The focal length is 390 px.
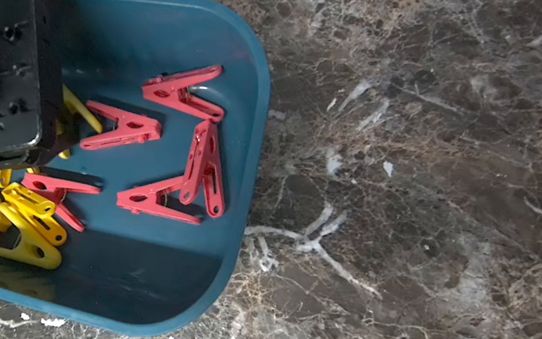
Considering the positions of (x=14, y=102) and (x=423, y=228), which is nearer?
(x=14, y=102)

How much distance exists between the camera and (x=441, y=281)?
9.74 inches

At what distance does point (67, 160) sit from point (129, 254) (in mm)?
80

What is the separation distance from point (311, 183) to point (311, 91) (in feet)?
0.185

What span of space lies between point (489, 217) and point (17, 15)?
265 mm

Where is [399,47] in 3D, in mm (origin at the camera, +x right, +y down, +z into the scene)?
(72, -66, 282)

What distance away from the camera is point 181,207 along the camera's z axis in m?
0.250

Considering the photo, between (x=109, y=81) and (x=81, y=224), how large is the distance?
0.097m

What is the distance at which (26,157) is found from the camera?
0.168 meters

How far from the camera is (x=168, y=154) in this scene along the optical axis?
0.259 metres

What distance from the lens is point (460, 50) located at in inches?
11.08

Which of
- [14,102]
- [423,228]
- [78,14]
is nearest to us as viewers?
[14,102]

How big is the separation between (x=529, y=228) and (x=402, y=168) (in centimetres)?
7.0

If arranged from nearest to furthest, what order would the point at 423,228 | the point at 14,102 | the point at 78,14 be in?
the point at 14,102 < the point at 78,14 < the point at 423,228

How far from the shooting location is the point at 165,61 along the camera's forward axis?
10.11 inches

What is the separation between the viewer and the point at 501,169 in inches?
10.39

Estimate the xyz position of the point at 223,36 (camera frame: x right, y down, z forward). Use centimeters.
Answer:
(-2.8, -6.6, 22.5)

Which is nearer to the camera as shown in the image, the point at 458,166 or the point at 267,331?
the point at 267,331

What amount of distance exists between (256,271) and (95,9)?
0.569ft

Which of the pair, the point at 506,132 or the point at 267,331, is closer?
the point at 267,331

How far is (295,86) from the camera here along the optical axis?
0.276m

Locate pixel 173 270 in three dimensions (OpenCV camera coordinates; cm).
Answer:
(-6.2, 6.0, 23.9)

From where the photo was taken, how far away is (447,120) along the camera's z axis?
0.888ft
